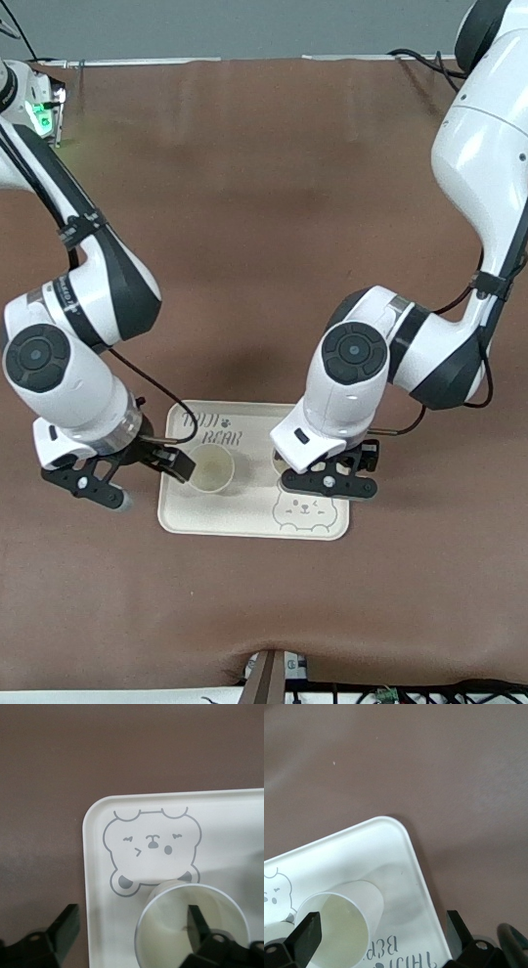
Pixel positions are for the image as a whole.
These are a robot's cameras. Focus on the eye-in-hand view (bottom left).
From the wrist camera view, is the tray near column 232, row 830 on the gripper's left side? no
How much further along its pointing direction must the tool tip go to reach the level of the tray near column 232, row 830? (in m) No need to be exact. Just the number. 0.07
